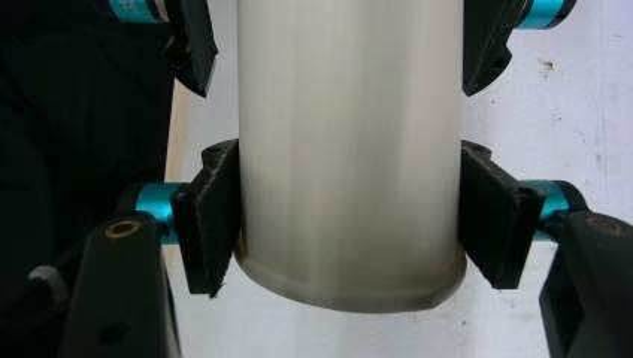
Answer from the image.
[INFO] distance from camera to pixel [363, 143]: 6 cm
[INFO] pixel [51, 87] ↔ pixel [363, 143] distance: 42 cm
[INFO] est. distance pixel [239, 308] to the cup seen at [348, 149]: 19 cm
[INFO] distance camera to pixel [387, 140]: 6 cm
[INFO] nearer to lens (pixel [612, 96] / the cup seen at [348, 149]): the cup seen at [348, 149]
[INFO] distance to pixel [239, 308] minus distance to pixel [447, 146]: 14 cm
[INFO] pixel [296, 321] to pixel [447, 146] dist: 18 cm
